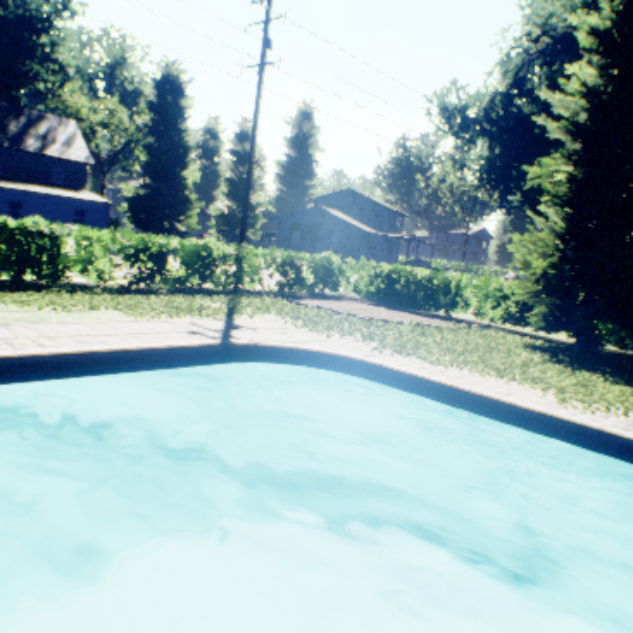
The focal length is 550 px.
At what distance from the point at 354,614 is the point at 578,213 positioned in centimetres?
1278

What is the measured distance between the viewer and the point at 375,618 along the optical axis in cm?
776

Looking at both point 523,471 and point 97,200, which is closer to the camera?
point 523,471

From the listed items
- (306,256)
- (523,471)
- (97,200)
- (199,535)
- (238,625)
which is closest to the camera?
(238,625)

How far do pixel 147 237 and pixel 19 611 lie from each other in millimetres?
12147

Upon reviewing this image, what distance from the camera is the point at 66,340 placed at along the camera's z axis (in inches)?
384

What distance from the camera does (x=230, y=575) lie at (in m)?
8.57

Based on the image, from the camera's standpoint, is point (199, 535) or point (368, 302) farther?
point (368, 302)

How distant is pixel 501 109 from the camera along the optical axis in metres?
33.3

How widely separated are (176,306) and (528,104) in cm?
2595

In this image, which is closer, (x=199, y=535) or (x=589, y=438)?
(x=589, y=438)

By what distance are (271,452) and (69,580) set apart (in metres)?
4.60

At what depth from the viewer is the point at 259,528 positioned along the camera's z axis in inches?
397

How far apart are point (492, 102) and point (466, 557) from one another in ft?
98.8

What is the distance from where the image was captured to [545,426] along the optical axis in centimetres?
879

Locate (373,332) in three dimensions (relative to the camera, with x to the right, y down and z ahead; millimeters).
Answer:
(1610, 402, 15185)

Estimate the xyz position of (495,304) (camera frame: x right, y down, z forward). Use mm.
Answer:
(6751, -480, 20345)

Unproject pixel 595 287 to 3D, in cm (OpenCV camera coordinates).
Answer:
(764, -82, 1469)

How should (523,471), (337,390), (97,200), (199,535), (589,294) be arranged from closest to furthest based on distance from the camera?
(523,471) → (199,535) → (337,390) → (589,294) → (97,200)

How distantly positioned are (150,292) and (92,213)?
3448cm

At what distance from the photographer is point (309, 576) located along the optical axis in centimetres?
867

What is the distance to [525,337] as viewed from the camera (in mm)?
18643

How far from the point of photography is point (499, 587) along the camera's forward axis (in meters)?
8.73
